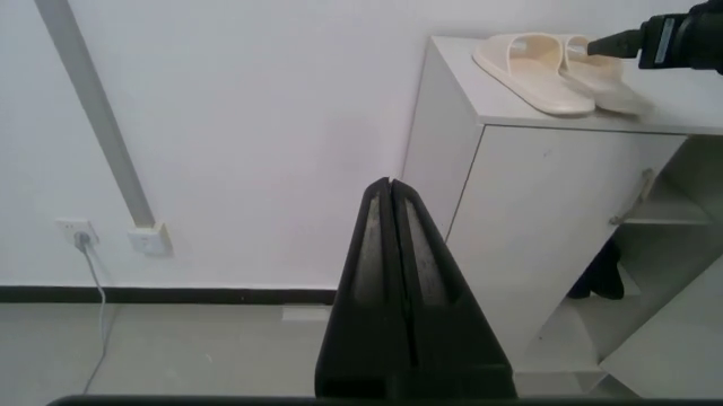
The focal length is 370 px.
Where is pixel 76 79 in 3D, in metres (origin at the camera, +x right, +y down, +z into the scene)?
(-0.464, -0.208, 0.600)

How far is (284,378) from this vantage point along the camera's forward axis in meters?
0.93

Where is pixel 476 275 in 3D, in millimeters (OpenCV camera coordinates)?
(173, 104, 549)

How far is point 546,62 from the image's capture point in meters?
0.48

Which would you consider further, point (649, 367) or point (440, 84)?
point (649, 367)

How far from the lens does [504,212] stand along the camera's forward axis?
45.9 centimetres

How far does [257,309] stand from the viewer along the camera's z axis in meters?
1.04

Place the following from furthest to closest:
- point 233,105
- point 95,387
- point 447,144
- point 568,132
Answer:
point 95,387 > point 233,105 > point 447,144 > point 568,132

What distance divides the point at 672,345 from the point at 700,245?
0.22 m

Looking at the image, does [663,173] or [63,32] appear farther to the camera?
[663,173]

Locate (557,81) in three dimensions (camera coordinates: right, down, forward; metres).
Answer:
(0.241, -0.152, 0.446)

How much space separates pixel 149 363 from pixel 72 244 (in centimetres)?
35.0

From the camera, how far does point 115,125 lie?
67.4cm

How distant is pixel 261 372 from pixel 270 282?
0.749ft

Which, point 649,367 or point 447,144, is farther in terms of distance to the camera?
point 649,367

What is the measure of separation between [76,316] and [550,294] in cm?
116.6

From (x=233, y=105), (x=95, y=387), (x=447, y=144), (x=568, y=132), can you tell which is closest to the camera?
(x=568, y=132)

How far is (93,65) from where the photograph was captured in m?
0.61

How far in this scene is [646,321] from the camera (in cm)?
74.4

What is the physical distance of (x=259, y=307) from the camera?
1050mm

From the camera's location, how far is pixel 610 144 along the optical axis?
0.40m

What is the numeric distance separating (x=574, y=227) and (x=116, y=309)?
1125mm

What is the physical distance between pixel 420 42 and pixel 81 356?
108.8 cm
